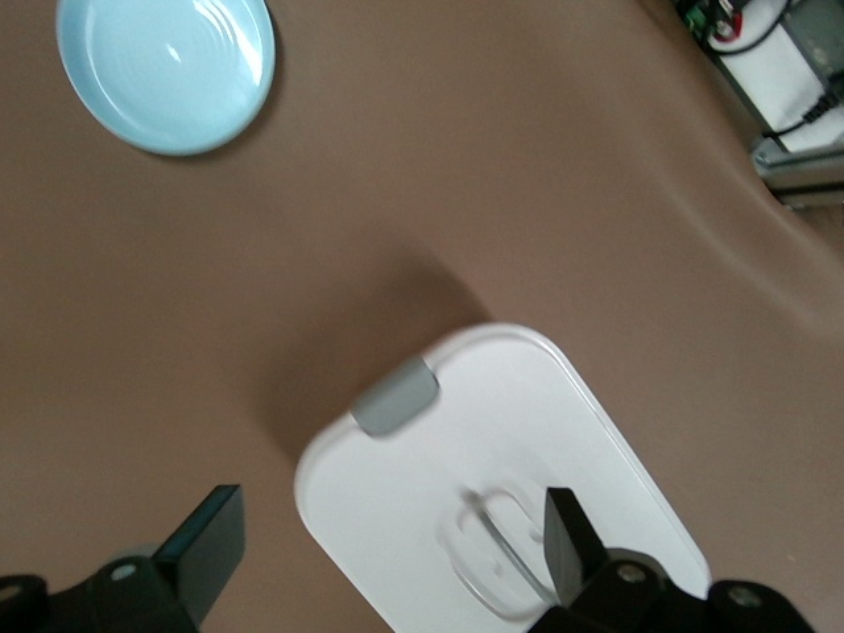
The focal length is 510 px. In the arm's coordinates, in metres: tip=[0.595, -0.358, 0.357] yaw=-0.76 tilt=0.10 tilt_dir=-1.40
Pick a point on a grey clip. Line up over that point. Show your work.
Grey clip: at (394, 397)
Going straight down, the gripper lands at: (388, 332)
Gap right in the picture ≈ 0.003 m
Gap up in the picture ≈ -0.022 m
Picture right, in the arm's axes = (cos(yaw), sin(yaw)) = (cos(-0.76), sin(-0.76)) = (0.725, -0.689)
Picture up, in the arm's axes = (-sin(yaw), cos(yaw)) = (0.689, 0.725)
Move = gap right × picture right + gap up × picture up = 0.003 × (0.725, -0.689) + (-0.022) × (0.689, 0.725) = (-0.013, -0.018) m
Goal = tip + move = (0.595, -0.358) + (-0.013, -0.018) = (0.582, -0.376) m
Length of the move = √((-0.013)² + (-0.018)²) = 0.022 m
Already lined up (within 0.02 m)? 0.022 ≥ 0.02, so no
